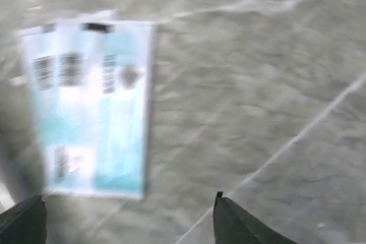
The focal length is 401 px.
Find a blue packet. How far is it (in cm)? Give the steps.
Location: (99, 108)
Edge pixels: (77, 195), (88, 14)
Span in pixels = sqrt((88 - 77)^2 + (195 - 14)^2) = 181 px
Physical span ≈ 10.8 cm
Depth = focal length * physical span / span in pixels = 401 * 10.8 / 181 = 23.9 cm
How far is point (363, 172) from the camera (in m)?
0.227
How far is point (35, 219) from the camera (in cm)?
13.3
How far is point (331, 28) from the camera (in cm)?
22.1
